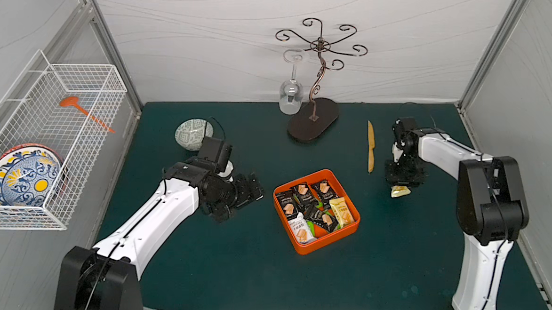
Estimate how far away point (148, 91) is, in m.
1.214
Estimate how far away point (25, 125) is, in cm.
70.1
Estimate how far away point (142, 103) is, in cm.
124.6
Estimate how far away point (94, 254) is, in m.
0.442
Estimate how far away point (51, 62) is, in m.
0.771
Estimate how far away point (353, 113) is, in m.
1.236
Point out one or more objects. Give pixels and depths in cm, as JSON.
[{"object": "blue yellow patterned plate", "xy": [24, 175], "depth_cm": 63.2}, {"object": "white wire basket", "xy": [29, 164], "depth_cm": 63.4}, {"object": "yellow plastic knife", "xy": [371, 136], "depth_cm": 114.4}, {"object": "clear wine glass", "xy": [292, 94], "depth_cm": 97.2}, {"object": "orange plastic spoon", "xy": [69, 101], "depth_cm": 79.3}, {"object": "dark metal cup stand", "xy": [316, 114], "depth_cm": 116.6}]
